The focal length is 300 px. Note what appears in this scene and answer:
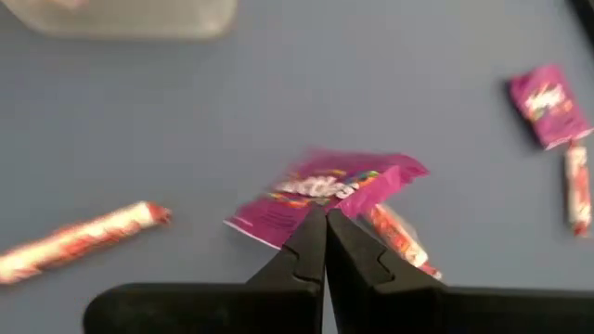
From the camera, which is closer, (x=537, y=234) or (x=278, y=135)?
(x=278, y=135)

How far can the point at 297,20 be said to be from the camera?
8.87 inches

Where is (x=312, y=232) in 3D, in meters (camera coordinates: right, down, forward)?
(0.004, 0.018, 0.084)

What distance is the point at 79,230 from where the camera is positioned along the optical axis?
140 mm

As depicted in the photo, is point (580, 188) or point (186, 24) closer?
point (186, 24)

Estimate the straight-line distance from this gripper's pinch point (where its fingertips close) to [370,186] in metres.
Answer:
0.03

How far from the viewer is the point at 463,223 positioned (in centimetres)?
20.7

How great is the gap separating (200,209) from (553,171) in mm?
279

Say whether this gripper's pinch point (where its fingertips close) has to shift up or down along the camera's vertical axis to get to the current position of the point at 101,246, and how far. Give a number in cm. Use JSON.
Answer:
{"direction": "down", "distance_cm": 1.9}

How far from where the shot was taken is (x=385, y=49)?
0.787 feet

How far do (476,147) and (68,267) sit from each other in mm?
272

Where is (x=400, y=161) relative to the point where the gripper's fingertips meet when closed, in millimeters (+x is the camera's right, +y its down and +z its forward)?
(33, -21, 21)

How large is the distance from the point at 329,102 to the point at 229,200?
0.318ft

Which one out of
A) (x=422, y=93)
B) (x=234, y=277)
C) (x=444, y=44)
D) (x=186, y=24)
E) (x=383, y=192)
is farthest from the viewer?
(x=444, y=44)

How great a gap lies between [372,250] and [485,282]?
173mm

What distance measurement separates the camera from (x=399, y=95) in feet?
0.75

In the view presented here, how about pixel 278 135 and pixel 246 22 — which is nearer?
pixel 278 135

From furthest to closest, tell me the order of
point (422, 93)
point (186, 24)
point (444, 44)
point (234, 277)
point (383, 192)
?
1. point (444, 44)
2. point (422, 93)
3. point (186, 24)
4. point (234, 277)
5. point (383, 192)

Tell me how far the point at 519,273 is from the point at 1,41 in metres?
0.35

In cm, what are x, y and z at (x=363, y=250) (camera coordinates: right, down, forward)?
(1.6, 2.0, 7.3)

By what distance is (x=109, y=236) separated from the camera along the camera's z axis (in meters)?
0.14

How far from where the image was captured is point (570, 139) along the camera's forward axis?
10.28 inches

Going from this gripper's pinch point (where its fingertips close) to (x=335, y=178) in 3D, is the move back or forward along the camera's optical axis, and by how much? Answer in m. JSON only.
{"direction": "forward", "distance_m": 0.029}

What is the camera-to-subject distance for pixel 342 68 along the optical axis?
0.22 meters

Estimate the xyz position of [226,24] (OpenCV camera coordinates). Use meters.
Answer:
(-0.049, -0.097, 0.203)

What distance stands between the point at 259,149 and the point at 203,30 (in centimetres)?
8.7

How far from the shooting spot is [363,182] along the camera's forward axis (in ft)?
0.41
